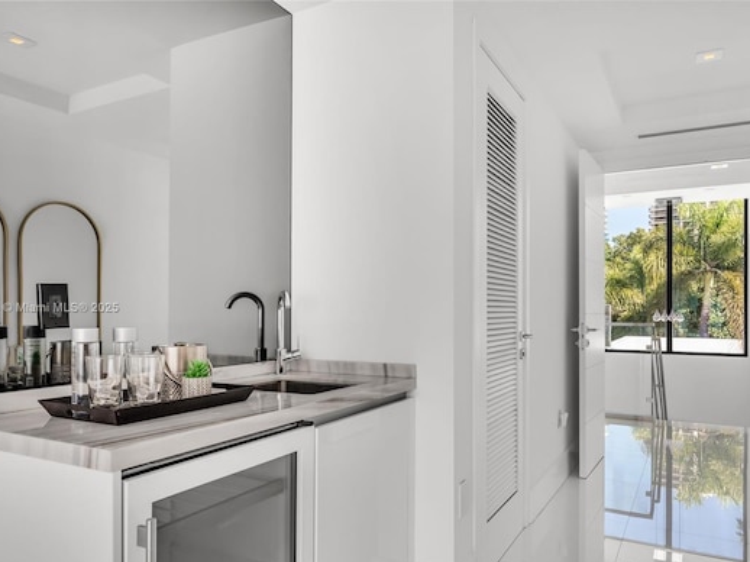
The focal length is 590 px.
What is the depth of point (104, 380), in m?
1.40
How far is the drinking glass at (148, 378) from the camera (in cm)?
149.7
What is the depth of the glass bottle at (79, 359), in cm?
140.2
